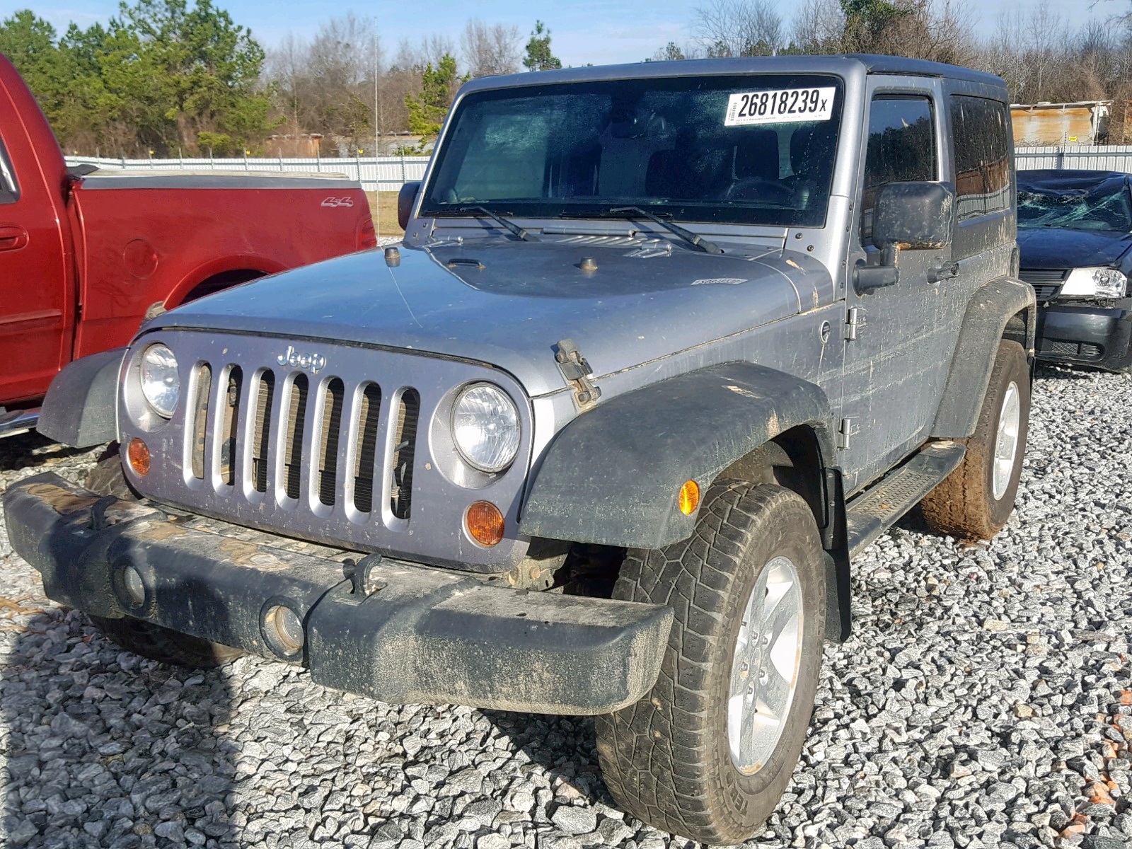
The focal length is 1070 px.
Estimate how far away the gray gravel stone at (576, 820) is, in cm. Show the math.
Edges: (551, 818), (596, 823)
Physical span: about 12.4 cm
Span in pixels = sqrt((596 - 551)^2 + (823 - 818)^2) = 45 px
Depth = focal length * physical span / span in pixels = 1070 * 12.4 / 45 = 294.8 cm
